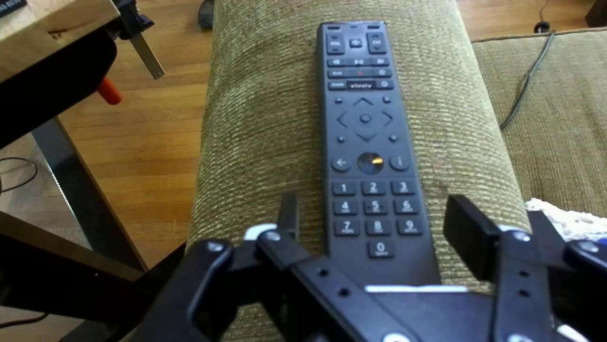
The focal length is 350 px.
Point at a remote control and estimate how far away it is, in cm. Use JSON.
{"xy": [380, 248], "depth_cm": 14.3}
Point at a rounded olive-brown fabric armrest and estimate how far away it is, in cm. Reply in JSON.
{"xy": [262, 146], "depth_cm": 21.5}
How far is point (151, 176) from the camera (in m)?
1.07
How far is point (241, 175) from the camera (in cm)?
21.2
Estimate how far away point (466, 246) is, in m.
0.14
